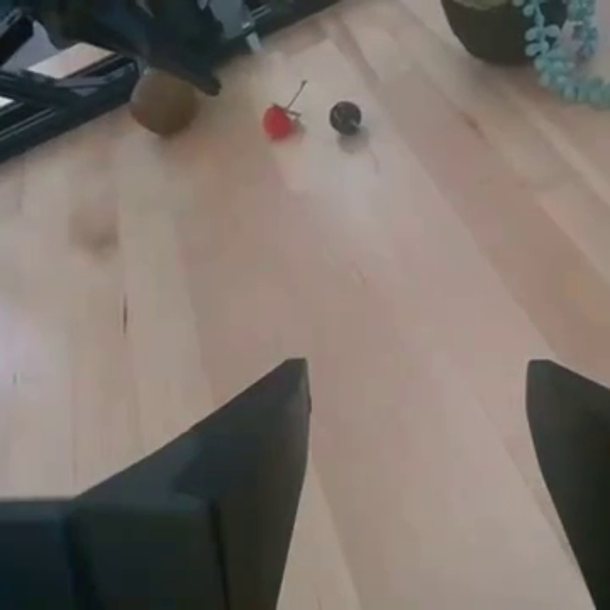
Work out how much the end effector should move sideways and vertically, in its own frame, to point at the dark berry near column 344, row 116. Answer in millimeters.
Shift 26 mm to the left and 42 mm up.
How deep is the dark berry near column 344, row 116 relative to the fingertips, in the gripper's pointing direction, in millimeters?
It's 343 mm.
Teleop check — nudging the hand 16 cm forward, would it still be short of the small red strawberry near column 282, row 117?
Yes.
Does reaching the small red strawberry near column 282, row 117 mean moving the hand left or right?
Left for the small red strawberry near column 282, row 117.
